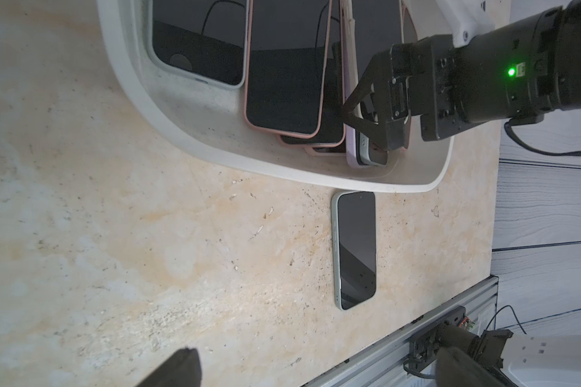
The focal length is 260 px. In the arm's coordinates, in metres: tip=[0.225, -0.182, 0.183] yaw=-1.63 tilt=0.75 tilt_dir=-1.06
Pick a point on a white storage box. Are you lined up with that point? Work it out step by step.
White storage box: pixel (125, 68)
Going straight down, the gripper lands at: (193, 256)
Error right in the image ≈ -0.047 m
Error up in the image ≈ 0.113 m
Image right, in the arm's axes = (cos(yaw), sin(yaw)) = (cos(-1.63), sin(-1.63)) = (-0.059, -0.998)
Image up, in the arm's axes = (-sin(yaw), cos(yaw)) = (0.998, -0.059)
Move = error right * image right + error up * image up = -0.047 * (-0.059, -0.998) + 0.113 * (0.998, -0.059) = (0.116, 0.040) m
New position = tip + move = (0.225, -0.182) + (0.116, 0.040) = (0.341, -0.142) m
Length of the move = sqrt(0.116^2 + 0.040^2) = 0.123 m
Lined up (within 0.02 m)? 0.123 >= 0.02, so no
